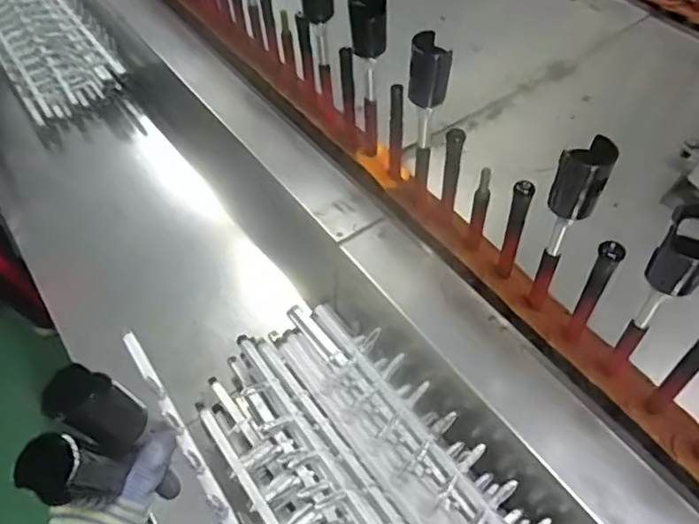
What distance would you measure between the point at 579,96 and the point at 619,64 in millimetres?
185

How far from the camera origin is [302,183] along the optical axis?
923 millimetres

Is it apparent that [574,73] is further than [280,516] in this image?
Yes

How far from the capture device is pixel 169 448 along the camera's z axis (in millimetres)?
450

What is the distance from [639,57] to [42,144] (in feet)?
3.727

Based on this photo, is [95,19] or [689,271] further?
[95,19]

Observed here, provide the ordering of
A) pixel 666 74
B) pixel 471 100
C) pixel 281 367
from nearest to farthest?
pixel 281 367, pixel 471 100, pixel 666 74

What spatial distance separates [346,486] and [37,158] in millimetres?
919

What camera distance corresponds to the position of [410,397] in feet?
2.257

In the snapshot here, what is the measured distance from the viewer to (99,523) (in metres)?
0.416

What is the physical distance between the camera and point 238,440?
72.4 cm

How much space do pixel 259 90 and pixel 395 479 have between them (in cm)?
65.3

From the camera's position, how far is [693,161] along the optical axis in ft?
2.484

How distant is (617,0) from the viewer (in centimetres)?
102.5

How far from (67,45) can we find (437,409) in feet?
3.644

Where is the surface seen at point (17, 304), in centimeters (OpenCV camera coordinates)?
(-95.2, 12.3, 166.7)

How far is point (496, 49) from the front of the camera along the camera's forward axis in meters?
0.972

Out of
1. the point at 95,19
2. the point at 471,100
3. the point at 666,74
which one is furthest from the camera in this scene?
the point at 95,19

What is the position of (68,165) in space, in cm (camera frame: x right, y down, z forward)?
(-55.7, -19.0, 115.3)

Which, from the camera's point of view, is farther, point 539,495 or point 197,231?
point 197,231

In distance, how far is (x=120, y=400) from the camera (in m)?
0.422

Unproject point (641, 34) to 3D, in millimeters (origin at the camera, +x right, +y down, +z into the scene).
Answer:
(506, -393, 1006)

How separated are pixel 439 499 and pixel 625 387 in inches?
8.93
